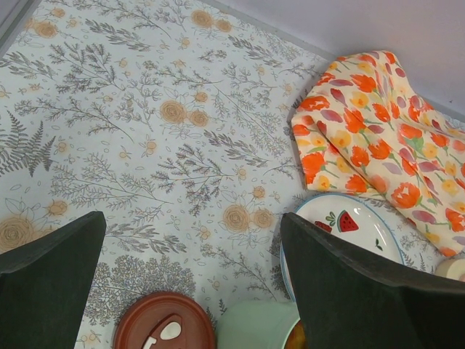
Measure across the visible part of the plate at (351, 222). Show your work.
Physical size ≈ 15.3 cm
Opposite edges: (309, 199), (397, 243)
Size in pixels = √((397 - 309)² + (243 - 199)²) = 98 px
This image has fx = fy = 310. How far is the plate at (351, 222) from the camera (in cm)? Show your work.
Depth = focal length · physical size / size in pixels = 310 · 15.3 / 98 = 48.4 cm
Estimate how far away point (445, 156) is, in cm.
56.0
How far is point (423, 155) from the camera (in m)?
0.548
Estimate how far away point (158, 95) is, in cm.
47.0
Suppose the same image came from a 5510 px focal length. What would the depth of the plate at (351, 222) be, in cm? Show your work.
Depth = focal length · physical size / size in pixels = 5510 · 15.3 / 98 = 860.2 cm
